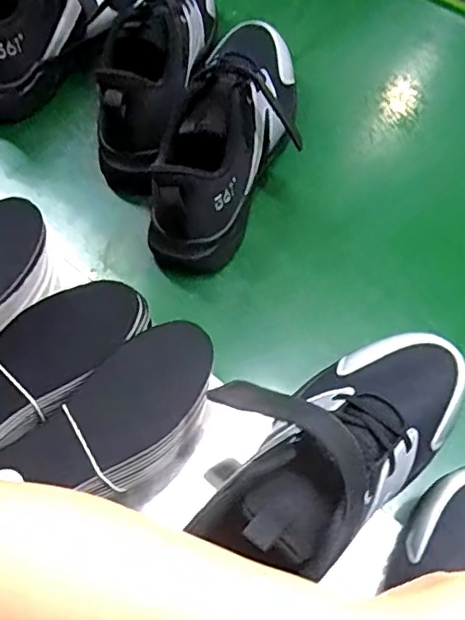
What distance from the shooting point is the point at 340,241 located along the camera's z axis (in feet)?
1.886

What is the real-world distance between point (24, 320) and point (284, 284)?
0.746 ft

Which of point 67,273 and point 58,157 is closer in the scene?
point 67,273

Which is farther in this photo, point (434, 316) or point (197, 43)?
point (197, 43)

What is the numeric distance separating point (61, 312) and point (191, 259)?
131mm

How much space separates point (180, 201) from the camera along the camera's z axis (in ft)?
1.560

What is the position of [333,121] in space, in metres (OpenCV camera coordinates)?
(0.109, -0.204, 0.640)

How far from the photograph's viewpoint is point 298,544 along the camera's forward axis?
32.0 centimetres

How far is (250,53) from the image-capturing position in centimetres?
58.7

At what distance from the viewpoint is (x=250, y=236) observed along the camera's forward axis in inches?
22.08

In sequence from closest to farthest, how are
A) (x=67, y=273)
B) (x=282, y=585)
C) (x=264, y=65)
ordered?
(x=282, y=585) → (x=67, y=273) → (x=264, y=65)

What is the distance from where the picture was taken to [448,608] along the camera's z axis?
25.8cm

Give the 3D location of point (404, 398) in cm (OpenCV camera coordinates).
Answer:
(12.0, 6.2, 41.5)

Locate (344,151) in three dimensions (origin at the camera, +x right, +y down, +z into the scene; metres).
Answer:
(0.119, -0.168, 0.629)

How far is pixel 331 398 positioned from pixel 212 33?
17.44 inches

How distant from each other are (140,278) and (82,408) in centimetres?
18.2

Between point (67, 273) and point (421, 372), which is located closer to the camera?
point (421, 372)

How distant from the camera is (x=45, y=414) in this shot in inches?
16.86

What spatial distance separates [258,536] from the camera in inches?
12.43

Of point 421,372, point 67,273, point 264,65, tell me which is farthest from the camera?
point 264,65

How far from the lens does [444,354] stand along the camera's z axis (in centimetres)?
43.5

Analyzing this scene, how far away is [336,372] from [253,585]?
0.210 metres

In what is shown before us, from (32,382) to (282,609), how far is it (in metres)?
0.260
